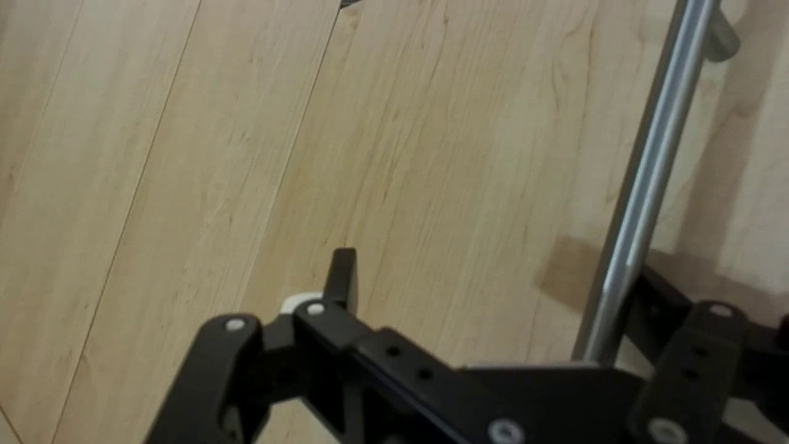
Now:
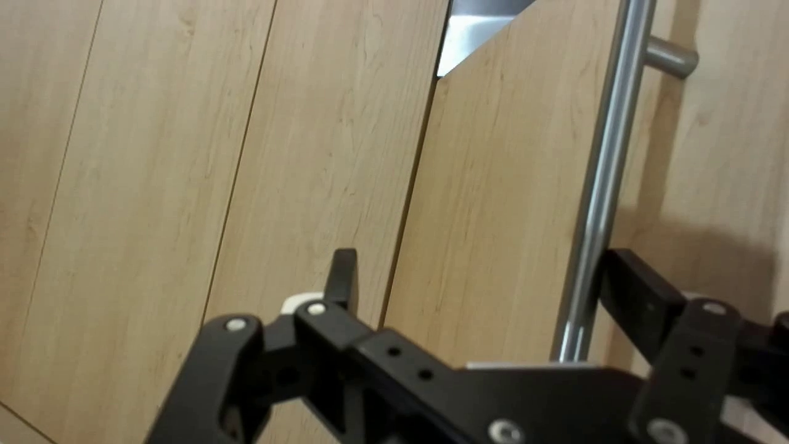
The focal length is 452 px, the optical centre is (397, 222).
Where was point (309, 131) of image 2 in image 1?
[223, 73]
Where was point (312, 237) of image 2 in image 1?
[208, 185]
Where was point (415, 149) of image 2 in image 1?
[311, 87]
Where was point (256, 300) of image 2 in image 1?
[152, 252]
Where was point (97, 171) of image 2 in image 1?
[62, 121]
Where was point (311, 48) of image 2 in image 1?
out of view
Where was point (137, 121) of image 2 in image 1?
[98, 72]
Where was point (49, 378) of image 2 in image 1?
out of view
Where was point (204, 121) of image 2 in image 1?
[145, 69]
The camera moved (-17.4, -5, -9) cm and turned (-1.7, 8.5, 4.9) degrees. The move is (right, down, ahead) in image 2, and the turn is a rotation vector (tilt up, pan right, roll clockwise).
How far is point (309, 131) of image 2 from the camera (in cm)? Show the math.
Same point in image 1: (223, 73)
Lens distortion: small
Corrected for the turn = (223, 73) rotated by (1.7, -8.5, -4.9) degrees = (124, 66)
Shift in x = 124 - 309 = -185 px
Pixels from centre = 124 - 397 = -273 px
Depth = (focal length * move right - pixels from centre * move ahead) / shift = (452 * (-17.4) - (-273) * (-9)) / (-185) = (-7864.8 - 2457) / (-185) = -10321.8 / (-185) = 55.8 cm
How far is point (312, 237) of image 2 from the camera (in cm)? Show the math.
Same point in image 1: (208, 185)
Lens distortion: small
Corrected for the turn = (208, 185) rotated by (1.7, -8.5, -4.9) degrees = (119, 189)
Shift in x = 119 - 312 = -193 px
Pixels from centre = 119 - 397 = -278 px
Depth = (focal length * move right - pixels from centre * move ahead) / shift = (452 * (-17.4) - (-278) * (-9)) / (-193) = (-7864.8 - 2502) / (-193) = -10366.8 / (-193) = 53.7 cm
